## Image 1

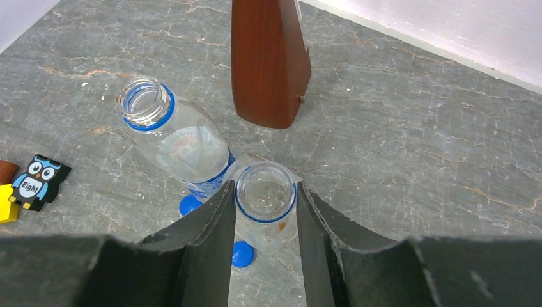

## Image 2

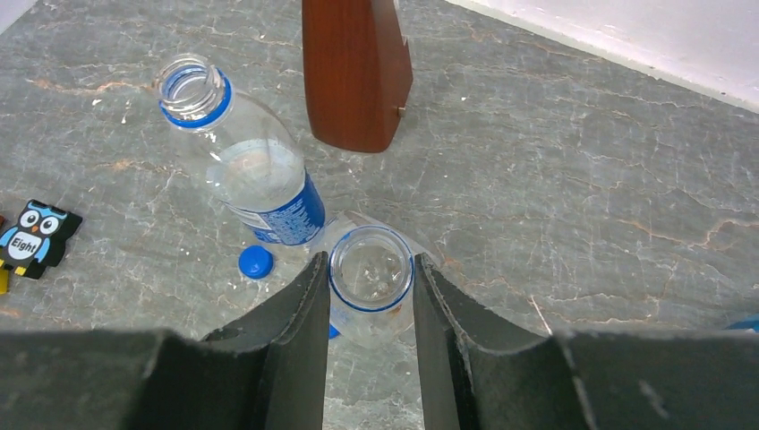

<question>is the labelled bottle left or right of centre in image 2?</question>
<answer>left</answer>
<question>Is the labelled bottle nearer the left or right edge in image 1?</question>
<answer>left</answer>
